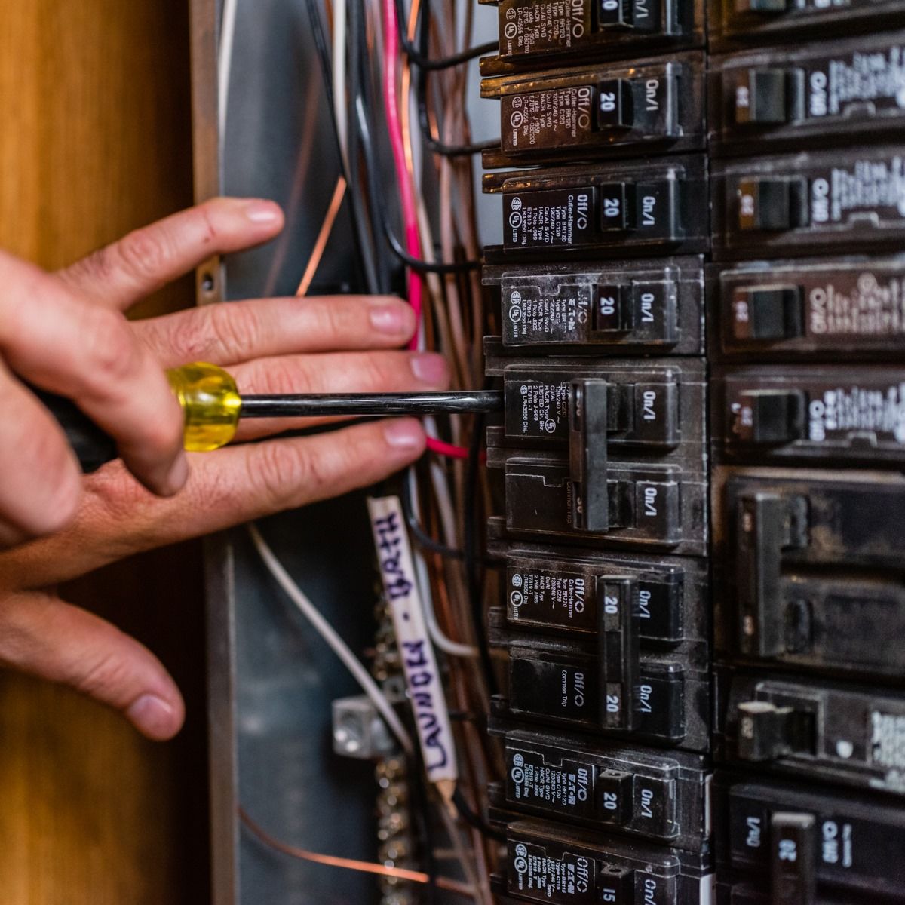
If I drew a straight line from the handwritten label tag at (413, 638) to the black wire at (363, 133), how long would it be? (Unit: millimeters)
About 148mm, straight-line.
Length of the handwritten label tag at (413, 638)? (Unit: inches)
I'd say 3.4in.
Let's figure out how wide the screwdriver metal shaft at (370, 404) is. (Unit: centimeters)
About 0.5cm, judging by the image.
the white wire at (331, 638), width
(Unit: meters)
Maybe 0.004m.
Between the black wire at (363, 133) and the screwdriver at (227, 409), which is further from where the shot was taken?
The black wire, by depth.
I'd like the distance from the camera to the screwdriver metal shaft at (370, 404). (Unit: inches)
16.4in, roughly.
